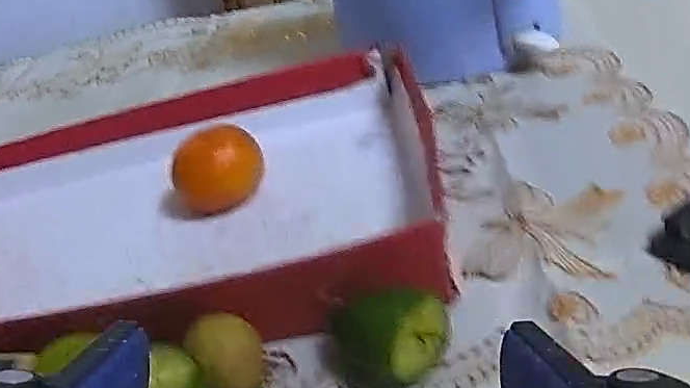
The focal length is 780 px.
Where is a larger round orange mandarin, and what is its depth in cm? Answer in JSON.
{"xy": [216, 163], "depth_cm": 35.9}
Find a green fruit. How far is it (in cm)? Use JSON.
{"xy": [389, 337], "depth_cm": 22.7}
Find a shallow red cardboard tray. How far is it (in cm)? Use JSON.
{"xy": [83, 234], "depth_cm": 38.1}
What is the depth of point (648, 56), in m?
0.427
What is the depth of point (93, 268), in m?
0.351
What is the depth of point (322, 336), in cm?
27.0
